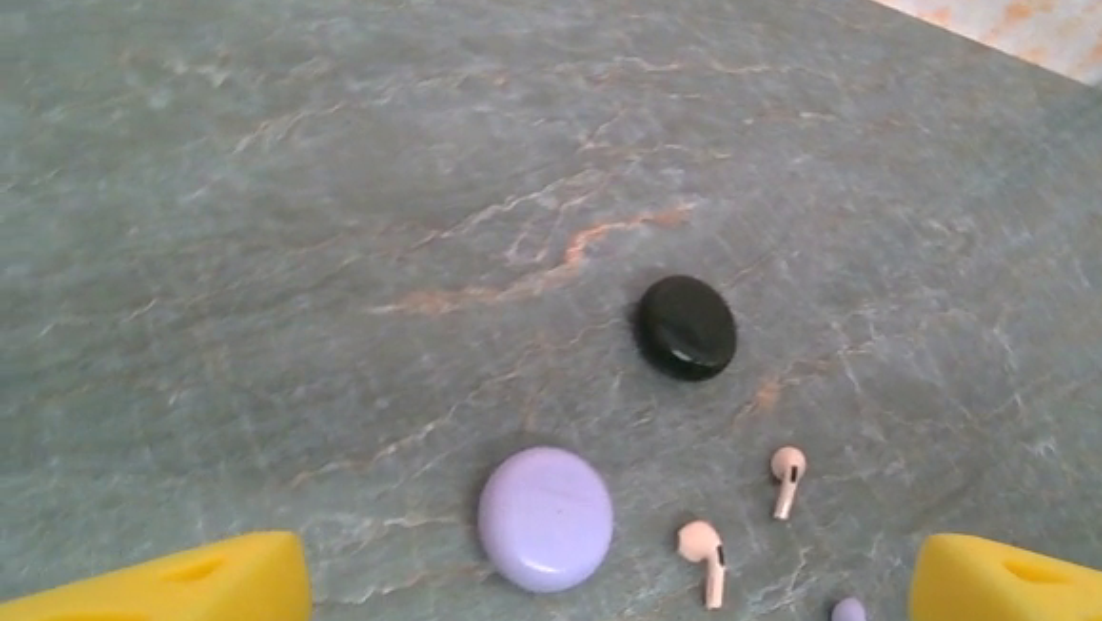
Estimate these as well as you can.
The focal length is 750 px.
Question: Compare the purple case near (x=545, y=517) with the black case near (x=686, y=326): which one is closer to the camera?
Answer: purple case

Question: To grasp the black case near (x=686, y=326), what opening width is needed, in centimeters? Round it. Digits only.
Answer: 5

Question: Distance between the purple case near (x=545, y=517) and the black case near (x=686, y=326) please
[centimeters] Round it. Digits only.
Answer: 11

